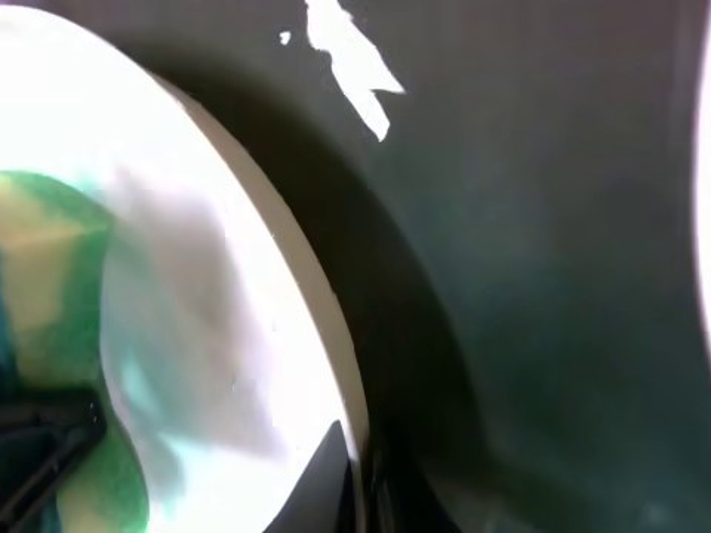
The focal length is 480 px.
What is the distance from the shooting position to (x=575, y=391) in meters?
0.079

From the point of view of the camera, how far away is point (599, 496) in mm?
81

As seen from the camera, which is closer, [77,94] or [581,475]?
[581,475]

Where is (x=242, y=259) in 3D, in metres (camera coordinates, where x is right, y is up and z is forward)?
(-0.024, 0.001, 0.105)

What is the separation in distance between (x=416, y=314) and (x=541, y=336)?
0.023 meters

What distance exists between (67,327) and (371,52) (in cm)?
10.7

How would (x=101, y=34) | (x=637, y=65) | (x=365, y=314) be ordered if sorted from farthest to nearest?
(x=101, y=34)
(x=365, y=314)
(x=637, y=65)

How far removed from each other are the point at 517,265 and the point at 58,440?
13.0 centimetres

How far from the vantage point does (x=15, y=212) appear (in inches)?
4.66

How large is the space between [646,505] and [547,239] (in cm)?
4.7

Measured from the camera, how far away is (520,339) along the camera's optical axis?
0.270 ft

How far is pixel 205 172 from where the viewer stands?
0.103m

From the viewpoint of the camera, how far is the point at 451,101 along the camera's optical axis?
7.9 cm

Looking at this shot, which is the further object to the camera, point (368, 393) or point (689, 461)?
point (368, 393)

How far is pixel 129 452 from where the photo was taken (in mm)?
144

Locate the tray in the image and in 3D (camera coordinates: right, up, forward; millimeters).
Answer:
[562, 296], at (33, -5, 77)

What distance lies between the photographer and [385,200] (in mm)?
89

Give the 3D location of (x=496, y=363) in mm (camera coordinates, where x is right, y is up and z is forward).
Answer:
(25, -17, 85)
